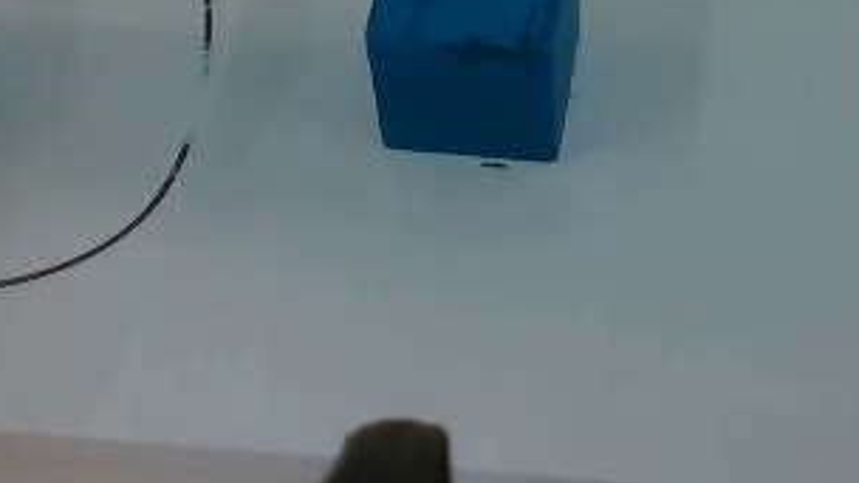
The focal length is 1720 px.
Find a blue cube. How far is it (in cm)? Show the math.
Location: (478, 1)
Endpoints: (369, 21), (578, 37)
Span in pixels = √((578 - 369)² + (37 - 21)²) = 210 px
Physical span ≈ 5.6 cm
Depth = focal length · physical span / span in pixels = 1720 · 5.6 / 210 = 45.9 cm
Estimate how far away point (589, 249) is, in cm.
44.4
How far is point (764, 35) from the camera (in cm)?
48.6
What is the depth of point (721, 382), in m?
0.417
